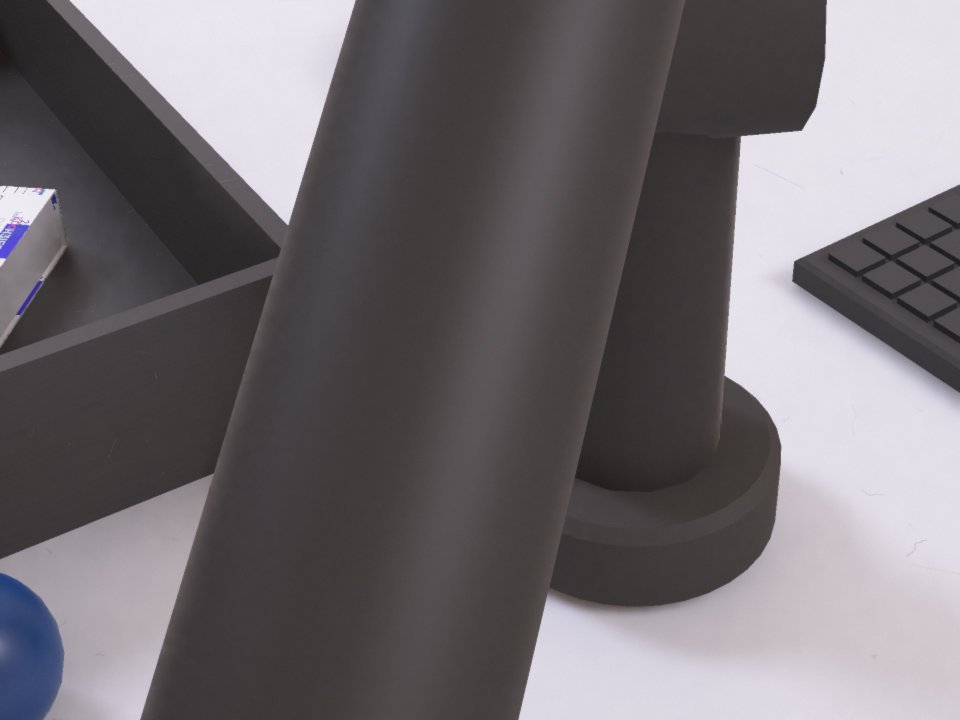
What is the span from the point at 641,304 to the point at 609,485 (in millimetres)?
73

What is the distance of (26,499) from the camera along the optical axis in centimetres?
57.1

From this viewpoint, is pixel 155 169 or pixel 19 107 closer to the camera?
pixel 155 169

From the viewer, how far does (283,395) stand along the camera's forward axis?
263mm

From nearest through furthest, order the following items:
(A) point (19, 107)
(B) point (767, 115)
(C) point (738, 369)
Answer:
(B) point (767, 115)
(C) point (738, 369)
(A) point (19, 107)

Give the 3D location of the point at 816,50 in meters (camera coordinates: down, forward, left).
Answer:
(-0.081, 0.442, -0.088)

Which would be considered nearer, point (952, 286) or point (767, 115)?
point (767, 115)

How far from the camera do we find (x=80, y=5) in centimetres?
92.1

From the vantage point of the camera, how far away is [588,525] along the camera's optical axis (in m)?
0.53

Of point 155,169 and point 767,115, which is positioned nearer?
point 767,115

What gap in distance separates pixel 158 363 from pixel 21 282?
0.14 m

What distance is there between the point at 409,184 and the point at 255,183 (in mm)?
511

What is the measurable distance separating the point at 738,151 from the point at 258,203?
19.8cm

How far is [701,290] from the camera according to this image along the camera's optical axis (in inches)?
19.73

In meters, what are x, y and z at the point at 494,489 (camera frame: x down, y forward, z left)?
(0.020, 0.258, -0.002)

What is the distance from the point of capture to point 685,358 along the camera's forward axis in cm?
51.4

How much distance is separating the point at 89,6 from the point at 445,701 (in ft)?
2.44

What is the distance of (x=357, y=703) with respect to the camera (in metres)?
0.24

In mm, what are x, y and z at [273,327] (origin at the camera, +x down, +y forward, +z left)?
(-5, 273, 34)

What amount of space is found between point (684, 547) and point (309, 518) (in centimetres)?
29.7

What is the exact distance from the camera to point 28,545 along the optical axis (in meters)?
0.58

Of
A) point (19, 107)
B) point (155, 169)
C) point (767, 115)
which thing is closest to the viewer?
point (767, 115)

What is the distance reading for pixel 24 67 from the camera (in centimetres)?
84.1
